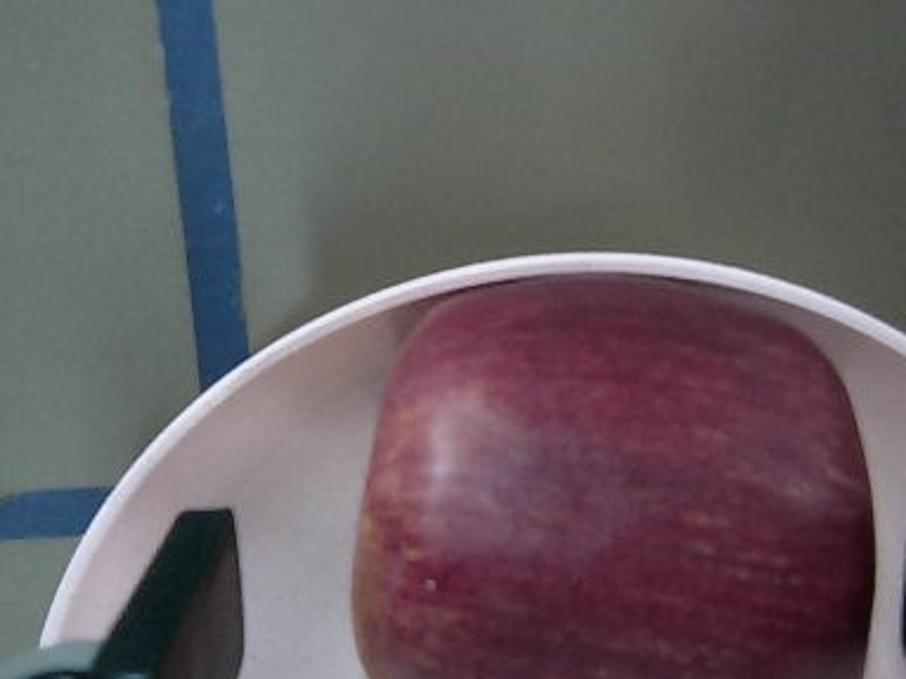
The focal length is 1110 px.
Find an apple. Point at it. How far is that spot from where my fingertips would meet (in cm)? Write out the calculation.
Where the fingertips would meet: pixel (569, 539), depth ≈ 15.9 cm
Apple: pixel (616, 540), depth ≈ 13.2 cm
Ahead = object depth − fingertip depth = 13.2 − 15.9 = -2.7 cm
Right of the fingertips ≈ 0.4 cm
Down from the fingertips ≈ -0.7 cm
Distance = √(ahead² + right² + down²) = √((-2.7)² + 0.4² + (-0.7)²) = 2.8 cm
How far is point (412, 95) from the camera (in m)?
0.199
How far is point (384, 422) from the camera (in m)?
0.151
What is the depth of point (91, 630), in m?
0.193
